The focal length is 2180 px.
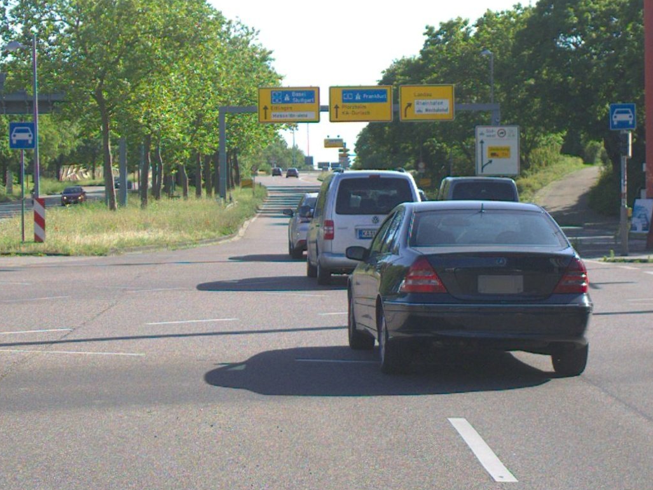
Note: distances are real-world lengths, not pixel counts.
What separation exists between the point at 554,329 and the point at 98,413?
3809mm

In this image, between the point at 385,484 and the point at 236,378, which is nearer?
the point at 385,484

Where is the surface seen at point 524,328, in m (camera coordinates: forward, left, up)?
(16.60, -1.50, -0.63)

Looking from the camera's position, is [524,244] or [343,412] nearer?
[343,412]

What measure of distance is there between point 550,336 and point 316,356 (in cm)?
374

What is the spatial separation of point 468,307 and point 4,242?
32.8 m

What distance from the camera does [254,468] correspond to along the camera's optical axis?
479 inches

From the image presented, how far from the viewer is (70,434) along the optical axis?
1353 centimetres

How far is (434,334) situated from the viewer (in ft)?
55.2

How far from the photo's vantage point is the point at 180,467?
12148mm

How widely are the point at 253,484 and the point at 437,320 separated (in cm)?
549

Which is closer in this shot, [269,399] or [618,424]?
[618,424]

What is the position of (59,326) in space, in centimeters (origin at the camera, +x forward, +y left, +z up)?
(2369, 291, -89)

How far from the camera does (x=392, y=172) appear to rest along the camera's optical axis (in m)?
33.9

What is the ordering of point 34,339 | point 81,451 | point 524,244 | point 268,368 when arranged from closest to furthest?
point 81,451
point 524,244
point 268,368
point 34,339

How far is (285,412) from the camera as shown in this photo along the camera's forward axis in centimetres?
1491

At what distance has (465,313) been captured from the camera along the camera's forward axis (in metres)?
16.7

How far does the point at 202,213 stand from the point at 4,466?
48277mm

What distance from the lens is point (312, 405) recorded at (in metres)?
15.4

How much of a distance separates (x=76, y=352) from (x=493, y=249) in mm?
4815

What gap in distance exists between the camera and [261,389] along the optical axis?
16.7 metres

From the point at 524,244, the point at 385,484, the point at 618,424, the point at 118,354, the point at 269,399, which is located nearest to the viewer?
the point at 385,484

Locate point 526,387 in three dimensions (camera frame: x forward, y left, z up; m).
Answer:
(17.12, -1.56, -1.10)
